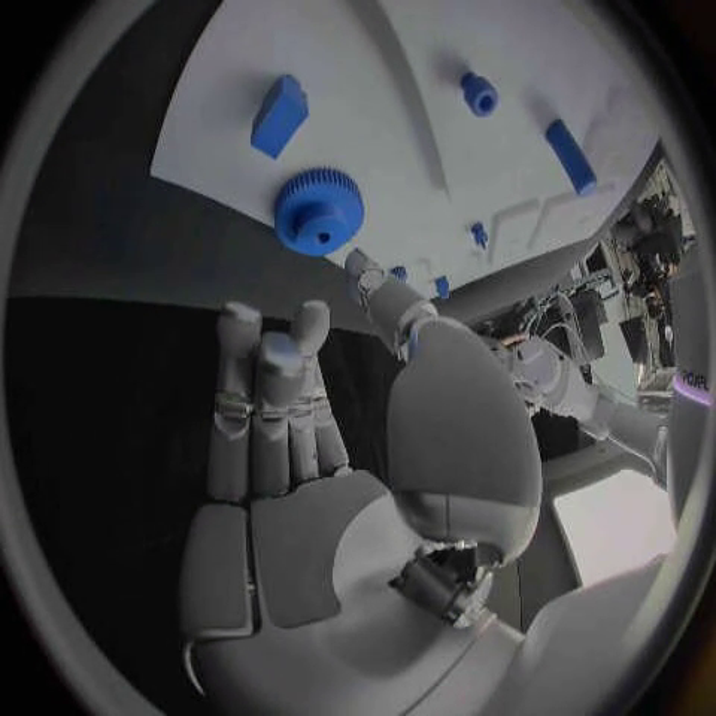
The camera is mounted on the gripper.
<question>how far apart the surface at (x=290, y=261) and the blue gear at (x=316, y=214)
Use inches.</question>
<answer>4 in</answer>
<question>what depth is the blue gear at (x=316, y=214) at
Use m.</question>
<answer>0.11 m</answer>
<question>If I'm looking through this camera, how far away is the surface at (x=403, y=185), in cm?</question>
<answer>12 cm</answer>
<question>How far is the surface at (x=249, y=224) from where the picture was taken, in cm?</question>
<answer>13 cm</answer>
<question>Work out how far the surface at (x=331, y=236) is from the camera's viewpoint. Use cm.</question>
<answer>13 cm</answer>
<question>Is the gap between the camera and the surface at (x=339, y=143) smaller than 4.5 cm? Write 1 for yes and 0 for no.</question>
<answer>0</answer>
